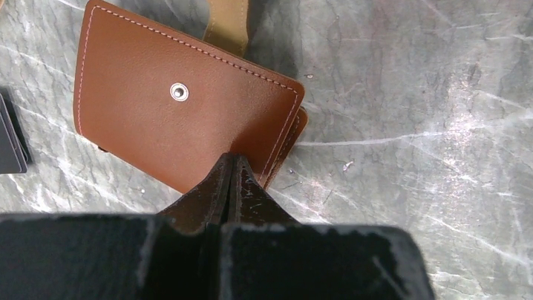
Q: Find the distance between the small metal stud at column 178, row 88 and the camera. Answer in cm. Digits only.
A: 14.5
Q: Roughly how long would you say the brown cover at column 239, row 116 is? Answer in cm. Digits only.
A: 10.8
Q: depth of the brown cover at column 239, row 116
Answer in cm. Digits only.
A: 14.2
